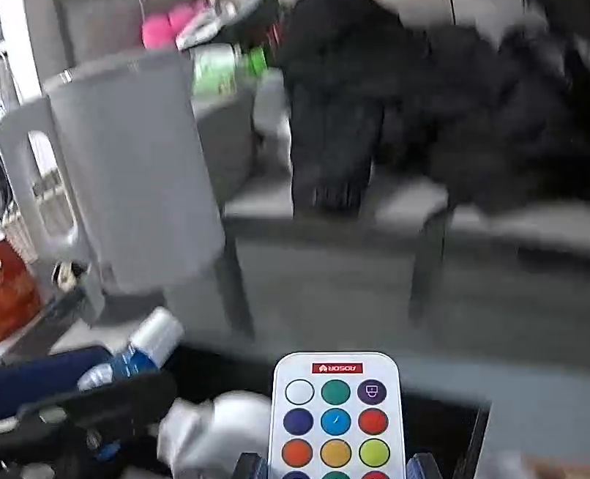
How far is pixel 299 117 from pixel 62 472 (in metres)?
0.839

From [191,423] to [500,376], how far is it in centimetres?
25.3

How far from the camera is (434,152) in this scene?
0.746 meters

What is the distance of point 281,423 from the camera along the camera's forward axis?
118 millimetres

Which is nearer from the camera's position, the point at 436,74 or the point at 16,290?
the point at 436,74

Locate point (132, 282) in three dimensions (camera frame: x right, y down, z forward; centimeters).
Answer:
(-15.6, 3.5, 41.0)

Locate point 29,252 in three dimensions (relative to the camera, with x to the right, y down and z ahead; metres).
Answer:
(-0.667, -0.009, 0.996)

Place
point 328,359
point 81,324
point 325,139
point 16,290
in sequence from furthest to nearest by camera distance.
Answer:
point 16,290 > point 325,139 > point 81,324 > point 328,359

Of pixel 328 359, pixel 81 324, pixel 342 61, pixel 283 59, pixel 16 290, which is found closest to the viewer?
pixel 328 359

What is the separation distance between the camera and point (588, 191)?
0.632 m

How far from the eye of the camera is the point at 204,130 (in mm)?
784

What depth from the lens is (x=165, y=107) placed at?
1.227ft

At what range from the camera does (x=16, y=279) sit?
3.919ft

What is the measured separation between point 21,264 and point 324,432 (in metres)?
1.372

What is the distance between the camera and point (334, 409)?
0.121 m

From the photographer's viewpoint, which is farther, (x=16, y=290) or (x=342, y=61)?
(x=16, y=290)

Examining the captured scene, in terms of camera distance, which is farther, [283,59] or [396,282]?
[283,59]

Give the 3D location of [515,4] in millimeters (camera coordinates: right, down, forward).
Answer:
(432, -533, 778)

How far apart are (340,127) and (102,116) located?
500mm

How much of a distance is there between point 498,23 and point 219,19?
69.5cm

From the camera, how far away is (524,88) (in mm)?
647

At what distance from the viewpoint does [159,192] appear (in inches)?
15.54

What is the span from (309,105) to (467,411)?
0.800 m
